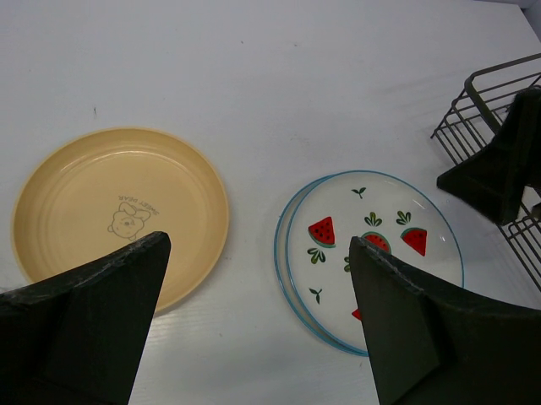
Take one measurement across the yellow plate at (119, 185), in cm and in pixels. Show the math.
Physical size ≈ 19.7 cm
Opposite edges: (23, 189), (226, 236)
Size in the image = √((226 − 23)² + (236 − 189)²) = 208 px
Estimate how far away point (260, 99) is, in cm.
43.9
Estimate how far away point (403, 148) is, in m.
0.460
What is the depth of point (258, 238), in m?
0.365
